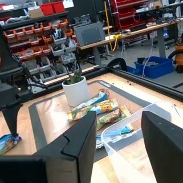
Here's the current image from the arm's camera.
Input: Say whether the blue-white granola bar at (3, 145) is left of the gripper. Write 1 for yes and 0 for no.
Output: 1
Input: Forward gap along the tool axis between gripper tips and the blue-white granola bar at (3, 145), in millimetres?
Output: About 239 mm.
